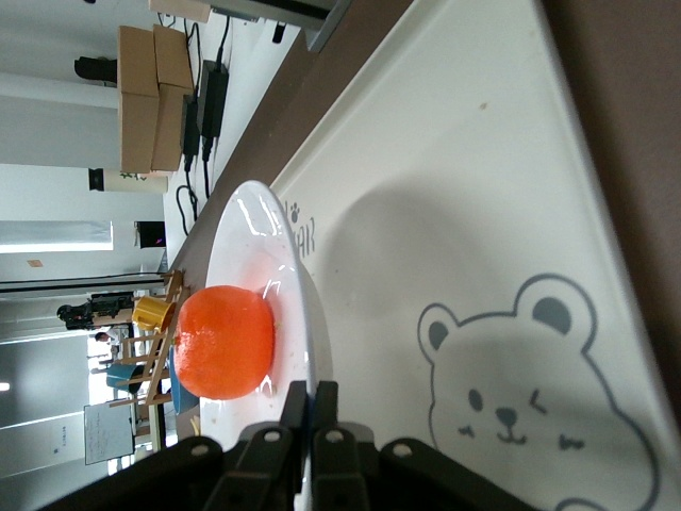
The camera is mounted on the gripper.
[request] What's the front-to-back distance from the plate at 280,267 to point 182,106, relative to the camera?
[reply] Approximately 51.9cm.
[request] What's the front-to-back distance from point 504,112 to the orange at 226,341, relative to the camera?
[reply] Approximately 5.8cm.
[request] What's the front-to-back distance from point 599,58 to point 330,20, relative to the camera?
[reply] Approximately 15.0cm.
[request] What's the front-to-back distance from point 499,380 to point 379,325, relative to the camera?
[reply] Approximately 7.9cm.
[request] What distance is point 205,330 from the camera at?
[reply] Approximately 23.2cm.
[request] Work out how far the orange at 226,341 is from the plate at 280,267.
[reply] Approximately 5.2cm.
